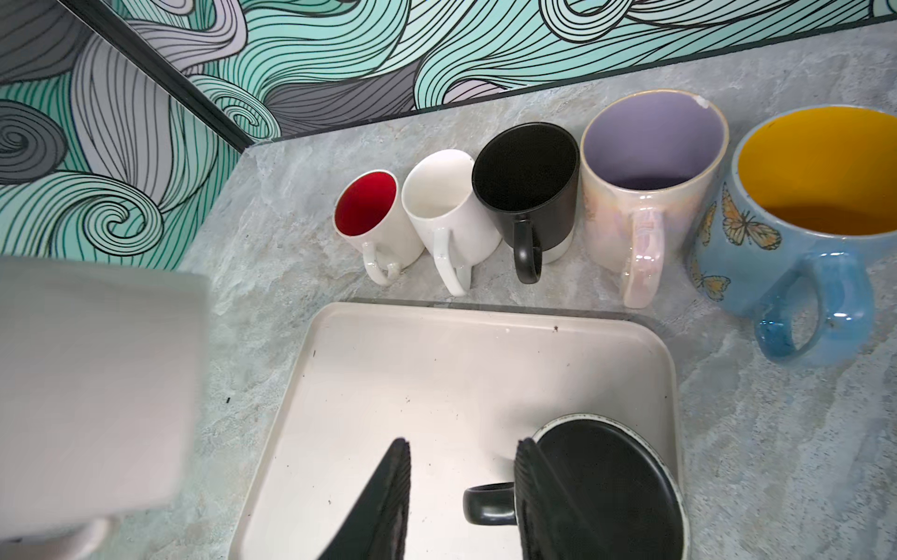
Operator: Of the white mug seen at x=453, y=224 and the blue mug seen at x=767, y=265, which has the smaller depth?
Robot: the blue mug
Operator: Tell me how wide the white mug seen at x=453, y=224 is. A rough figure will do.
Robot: ~3 inches
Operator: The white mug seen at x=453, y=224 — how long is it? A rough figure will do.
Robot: ~5 inches
